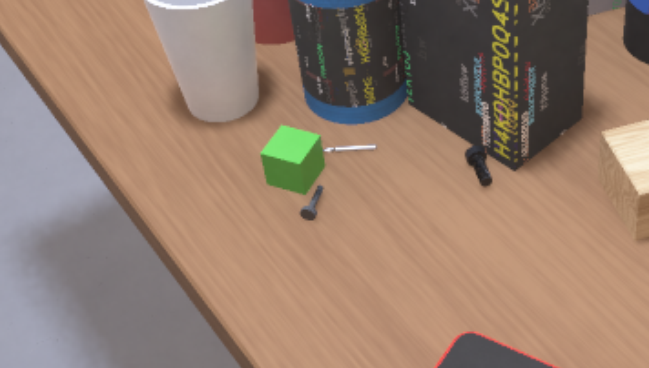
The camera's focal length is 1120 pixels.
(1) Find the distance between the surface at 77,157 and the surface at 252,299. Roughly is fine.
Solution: 1066 mm.
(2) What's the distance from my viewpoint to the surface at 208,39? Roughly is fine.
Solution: 678 mm.
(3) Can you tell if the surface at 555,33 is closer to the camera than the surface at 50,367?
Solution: Yes.
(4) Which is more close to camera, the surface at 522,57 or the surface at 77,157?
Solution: The surface at 522,57.
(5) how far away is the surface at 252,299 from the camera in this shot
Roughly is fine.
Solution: 628 mm.
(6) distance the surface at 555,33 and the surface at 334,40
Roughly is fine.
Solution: 133 mm.
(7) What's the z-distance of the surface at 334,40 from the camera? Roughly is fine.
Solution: 671 mm.
